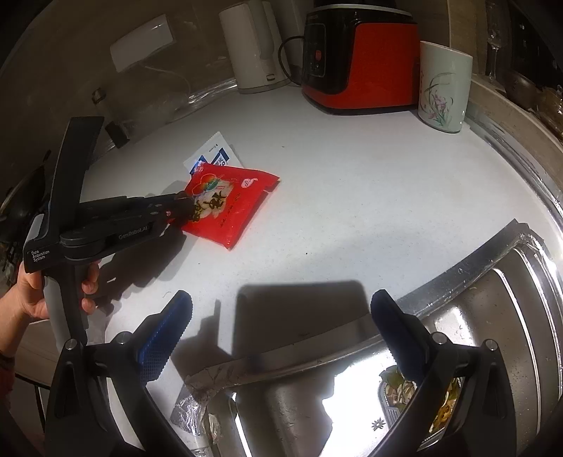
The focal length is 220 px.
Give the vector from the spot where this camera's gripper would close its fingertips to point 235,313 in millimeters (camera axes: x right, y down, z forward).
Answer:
(-35, 25, 23)

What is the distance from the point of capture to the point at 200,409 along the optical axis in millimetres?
110

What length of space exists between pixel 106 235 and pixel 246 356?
0.129 m

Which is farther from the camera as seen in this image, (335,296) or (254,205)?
(254,205)

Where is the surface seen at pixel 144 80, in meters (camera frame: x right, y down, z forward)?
(-0.401, -0.444, 0.426)

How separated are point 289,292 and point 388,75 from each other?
0.334 metres

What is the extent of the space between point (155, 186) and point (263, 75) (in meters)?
0.362

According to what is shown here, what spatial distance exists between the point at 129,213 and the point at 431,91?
0.397 meters

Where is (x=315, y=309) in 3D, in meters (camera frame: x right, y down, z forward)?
(0.024, 0.054, 0.144)

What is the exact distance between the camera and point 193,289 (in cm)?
17.1

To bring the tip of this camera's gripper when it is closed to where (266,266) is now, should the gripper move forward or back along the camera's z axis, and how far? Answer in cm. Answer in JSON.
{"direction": "forward", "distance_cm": 4.2}

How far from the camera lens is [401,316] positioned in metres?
0.078

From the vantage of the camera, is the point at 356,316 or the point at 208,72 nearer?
the point at 356,316

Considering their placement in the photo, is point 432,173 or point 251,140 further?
point 251,140

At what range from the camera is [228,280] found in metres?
0.171

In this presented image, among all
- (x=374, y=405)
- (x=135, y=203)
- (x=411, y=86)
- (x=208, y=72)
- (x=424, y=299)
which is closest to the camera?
(x=374, y=405)

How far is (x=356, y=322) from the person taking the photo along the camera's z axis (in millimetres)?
131

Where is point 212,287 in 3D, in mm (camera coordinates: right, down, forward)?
(-56, 46, 170)

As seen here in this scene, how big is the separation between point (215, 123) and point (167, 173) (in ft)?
0.502

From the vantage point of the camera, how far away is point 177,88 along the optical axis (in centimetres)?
49.2

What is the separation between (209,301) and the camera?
16.2 centimetres

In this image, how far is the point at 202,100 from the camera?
526 millimetres

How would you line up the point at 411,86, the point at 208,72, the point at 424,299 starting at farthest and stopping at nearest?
1. the point at 208,72
2. the point at 411,86
3. the point at 424,299

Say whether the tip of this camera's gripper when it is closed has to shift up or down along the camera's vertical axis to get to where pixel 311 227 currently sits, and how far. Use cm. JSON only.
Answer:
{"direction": "up", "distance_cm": 4.0}

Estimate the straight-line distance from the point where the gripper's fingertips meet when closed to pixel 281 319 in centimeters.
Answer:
2.9

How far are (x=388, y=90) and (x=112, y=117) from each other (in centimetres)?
73.6

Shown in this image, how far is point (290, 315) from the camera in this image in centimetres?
14.4
